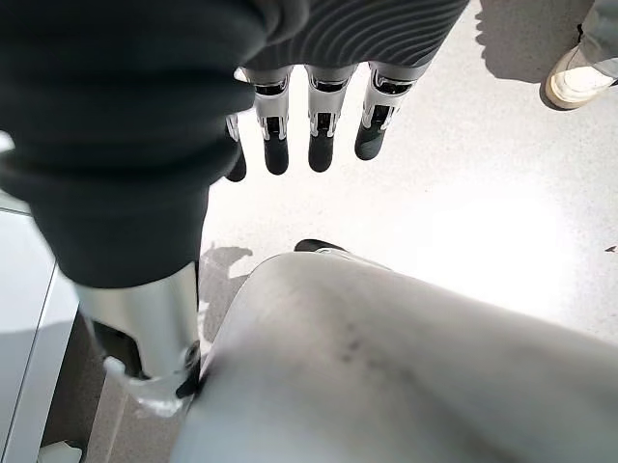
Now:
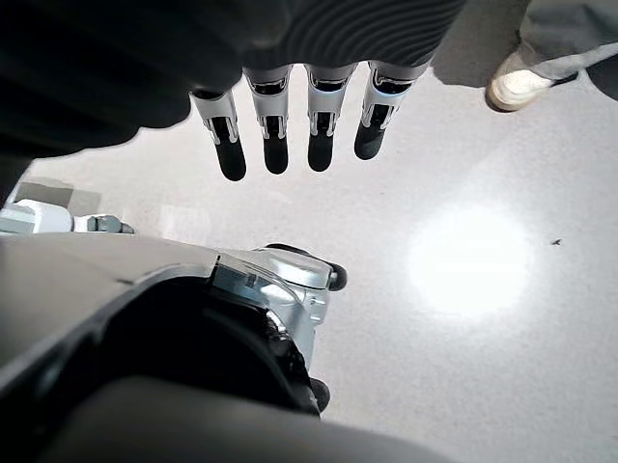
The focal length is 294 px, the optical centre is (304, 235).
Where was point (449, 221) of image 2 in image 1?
[497, 223]
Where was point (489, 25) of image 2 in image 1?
[545, 17]
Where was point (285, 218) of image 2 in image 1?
[321, 212]
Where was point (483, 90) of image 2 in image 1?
[539, 86]
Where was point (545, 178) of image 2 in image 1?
[601, 182]
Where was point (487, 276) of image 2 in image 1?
[535, 282]
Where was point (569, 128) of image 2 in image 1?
out of view
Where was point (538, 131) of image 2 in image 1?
[596, 132]
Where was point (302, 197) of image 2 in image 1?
[340, 191]
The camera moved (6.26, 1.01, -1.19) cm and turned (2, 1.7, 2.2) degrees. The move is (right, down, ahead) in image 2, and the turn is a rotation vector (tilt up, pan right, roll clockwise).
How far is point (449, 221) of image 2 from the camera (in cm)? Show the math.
Match in image 1: (497, 223)
Lens distortion: small
Without the rotation = (497, 223) rotated by (-2, -1.7, -2.2) degrees = (484, 226)
Disparity in x = 484 - 449 = 35 px
Pixels from centre = 484 - 304 = 180 px
Depth = (focal length * move right - pixels from centre * move ahead) / disparity = (294 * 6.26 - 180 * (-1.19)) / 35 = (1840.44 - (-214.2)) / 35 = 2054.64 / 35 = 58.7 cm
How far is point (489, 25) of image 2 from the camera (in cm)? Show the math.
Match in image 1: (545, 17)
Lens distortion: too large to triangulate
Depth ≈ 65.1 cm
